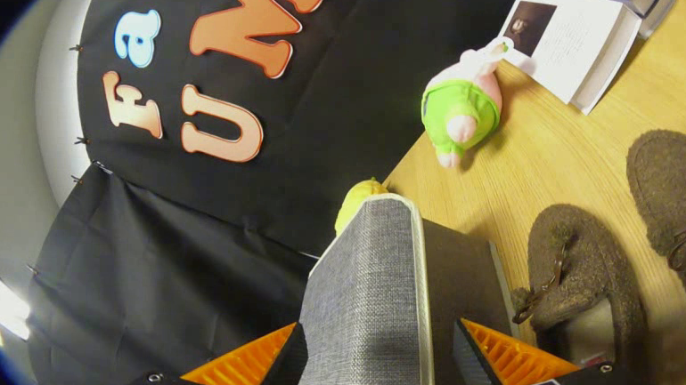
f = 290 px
From where this photo was taken, how far away is the point at 592,138 in centimetres? -> 21.5 cm
Which is the more distant of the point at 197,28 and the table near 584,148? -> the point at 197,28
Please report the distance between the lens and the point at 515,129. In centimetres, please. -> 35.8 cm
Need the closer of the point at 538,333 and the point at 350,4 to the camera. -> the point at 538,333
Estimate the camera's range to the point at 208,303. In centimetres, please. -> 95.1 cm
the depth at the point at 277,204 in centimetres? -> 107.5 cm
